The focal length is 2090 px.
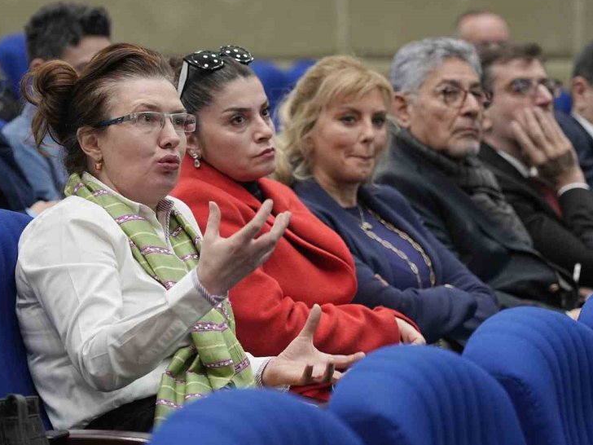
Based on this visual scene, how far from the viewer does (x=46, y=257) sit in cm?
350

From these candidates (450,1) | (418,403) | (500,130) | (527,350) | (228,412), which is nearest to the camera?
(228,412)

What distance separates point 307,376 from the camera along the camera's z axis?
3.54m

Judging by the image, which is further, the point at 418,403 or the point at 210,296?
the point at 210,296

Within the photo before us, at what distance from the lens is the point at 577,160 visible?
7641mm

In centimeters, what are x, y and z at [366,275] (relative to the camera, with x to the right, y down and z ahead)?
(17, 13, 500)

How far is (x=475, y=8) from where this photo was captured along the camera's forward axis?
10427mm

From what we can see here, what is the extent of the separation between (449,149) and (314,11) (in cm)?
425

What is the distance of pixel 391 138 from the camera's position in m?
6.19

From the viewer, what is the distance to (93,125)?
3758mm

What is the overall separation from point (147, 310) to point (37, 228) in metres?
0.40

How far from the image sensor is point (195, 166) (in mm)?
4581

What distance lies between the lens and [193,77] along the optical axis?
4562 millimetres

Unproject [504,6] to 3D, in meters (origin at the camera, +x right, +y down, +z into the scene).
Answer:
(1.04, -1.08, 10.49)

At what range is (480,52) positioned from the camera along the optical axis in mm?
7390

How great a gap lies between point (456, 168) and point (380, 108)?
820 mm

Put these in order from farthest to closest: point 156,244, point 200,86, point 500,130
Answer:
point 500,130 > point 200,86 > point 156,244

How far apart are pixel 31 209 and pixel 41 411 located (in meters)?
1.96

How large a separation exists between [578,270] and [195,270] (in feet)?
11.5

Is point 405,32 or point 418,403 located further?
point 405,32

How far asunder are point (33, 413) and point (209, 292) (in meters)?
0.33

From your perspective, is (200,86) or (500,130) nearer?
(200,86)

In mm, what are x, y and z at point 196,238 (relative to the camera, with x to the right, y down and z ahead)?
(-190, 30, 3983)
